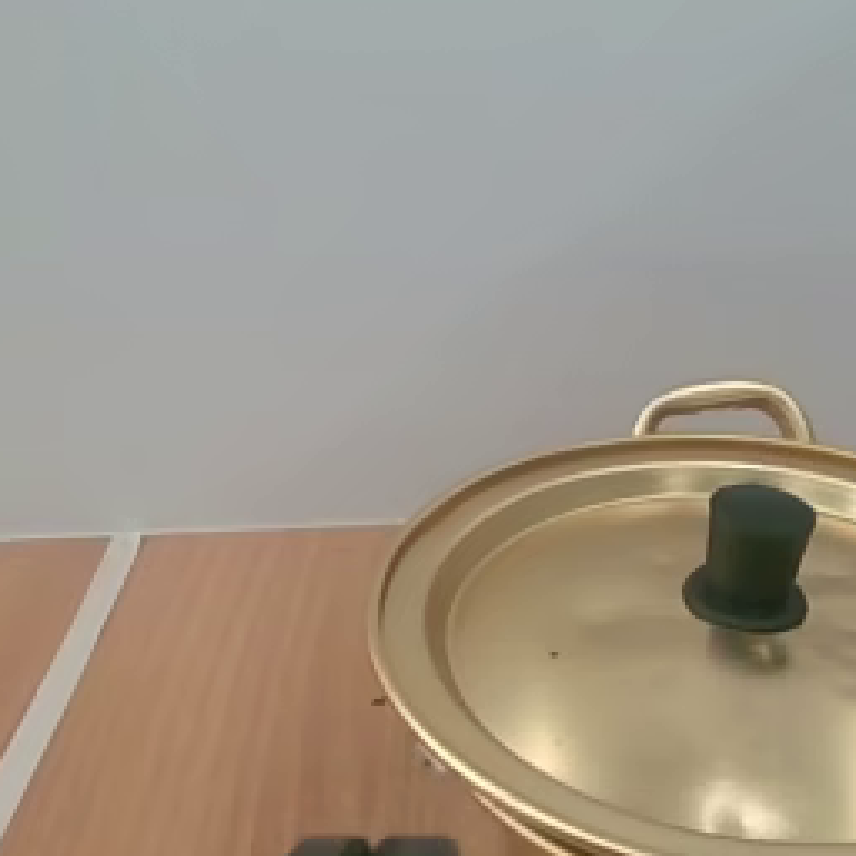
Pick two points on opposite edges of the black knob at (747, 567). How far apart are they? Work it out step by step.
Real span: about 3.4 cm
Opposite edges: (742, 636), (755, 483)
Apparent span = sqrt((755 - 742)^2 + (636 - 483)^2) = 154 px
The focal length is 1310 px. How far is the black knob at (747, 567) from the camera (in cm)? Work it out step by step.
Depth = focal length * real span / apparent span = 1310 * 3.4 / 154 = 28.9 cm
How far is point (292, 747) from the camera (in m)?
0.382
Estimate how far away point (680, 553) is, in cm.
32.0
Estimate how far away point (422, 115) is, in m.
0.428
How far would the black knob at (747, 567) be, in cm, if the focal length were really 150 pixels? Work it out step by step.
Depth = focal length * real span / apparent span = 150 * 3.4 / 154 = 3.3 cm
